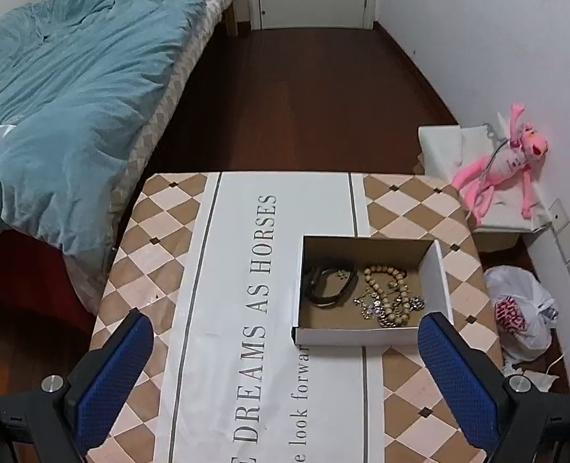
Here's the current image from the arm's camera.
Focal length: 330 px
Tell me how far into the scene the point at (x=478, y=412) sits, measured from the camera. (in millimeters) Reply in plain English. Roughly 66mm.
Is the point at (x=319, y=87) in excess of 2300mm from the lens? no
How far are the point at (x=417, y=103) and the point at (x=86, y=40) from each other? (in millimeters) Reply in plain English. My estimate is 1521mm.
